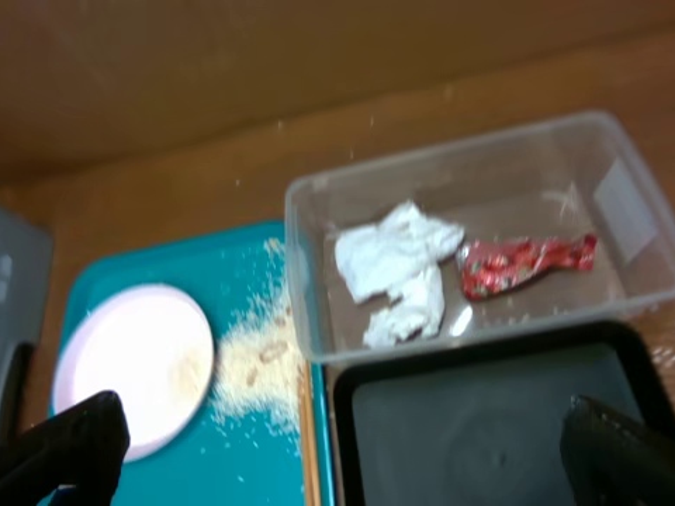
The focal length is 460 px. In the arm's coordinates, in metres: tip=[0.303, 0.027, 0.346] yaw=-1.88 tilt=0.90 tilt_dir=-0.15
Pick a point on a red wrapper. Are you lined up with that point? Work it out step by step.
Red wrapper: at (497, 264)
Going straight down, the gripper lands at: (417, 461)
Offset right in the image: about 0.088 m
Offset up in the image: about 0.175 m
Image right, in the arm's axes = (cos(yaw), sin(yaw)) = (cos(-1.88), sin(-1.88)) = (-0.304, -0.953)
Image up, in the arm's axes = (-sin(yaw), cos(yaw)) = (0.953, -0.304)
Move = offset right * image right + offset up * image up = 0.088 * (-0.304, -0.953) + 0.175 * (0.953, -0.304) = (0.140, -0.137) m
Goal = tip + move = (0.303, 0.027) + (0.140, -0.137) = (0.443, -0.110) m
Length of the move = sqrt(0.140^2 + (-0.137)^2) = 0.196 m
Lined up (within 0.02 m)? 0.196 >= 0.02, so no
